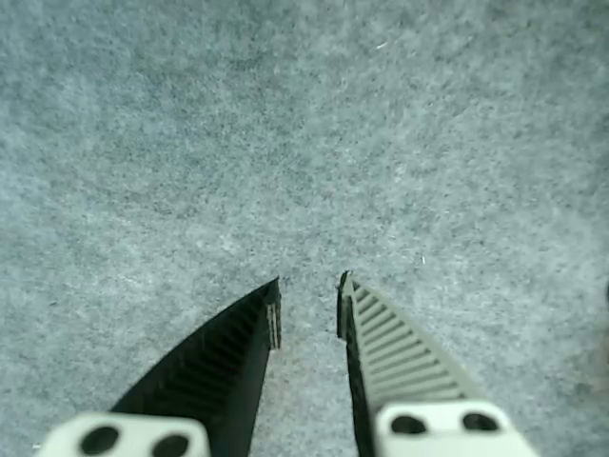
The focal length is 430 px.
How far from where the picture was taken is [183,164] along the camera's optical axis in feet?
0.461

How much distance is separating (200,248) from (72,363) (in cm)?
7.3

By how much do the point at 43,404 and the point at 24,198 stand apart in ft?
0.293

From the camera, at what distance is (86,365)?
170mm

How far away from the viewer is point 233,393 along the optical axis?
0.282ft

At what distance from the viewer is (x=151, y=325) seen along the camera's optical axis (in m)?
0.163

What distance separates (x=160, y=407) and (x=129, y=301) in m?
0.089

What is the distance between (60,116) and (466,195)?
13.3cm

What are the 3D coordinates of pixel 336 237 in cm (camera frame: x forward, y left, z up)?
(14.9, -1.1, -0.3)

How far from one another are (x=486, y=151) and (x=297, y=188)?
6.2 centimetres

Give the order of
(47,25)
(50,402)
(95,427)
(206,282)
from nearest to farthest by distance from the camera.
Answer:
(95,427)
(47,25)
(206,282)
(50,402)

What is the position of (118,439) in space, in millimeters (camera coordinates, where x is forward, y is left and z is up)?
(69, 30, -34)

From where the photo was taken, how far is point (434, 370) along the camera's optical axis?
0.089m

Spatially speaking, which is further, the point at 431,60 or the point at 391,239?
the point at 391,239

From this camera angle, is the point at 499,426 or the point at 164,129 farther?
the point at 164,129

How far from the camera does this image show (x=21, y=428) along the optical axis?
182 mm

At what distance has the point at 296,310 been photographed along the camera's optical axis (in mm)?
160

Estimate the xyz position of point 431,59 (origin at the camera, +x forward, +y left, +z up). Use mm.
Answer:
(129, -38, 50)

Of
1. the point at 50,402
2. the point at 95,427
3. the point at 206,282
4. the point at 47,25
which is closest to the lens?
the point at 95,427

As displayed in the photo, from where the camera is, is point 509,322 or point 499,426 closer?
point 499,426

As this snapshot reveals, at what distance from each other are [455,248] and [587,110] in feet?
0.191

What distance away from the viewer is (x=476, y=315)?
0.161 m

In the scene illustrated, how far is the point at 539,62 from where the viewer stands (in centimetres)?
12.9
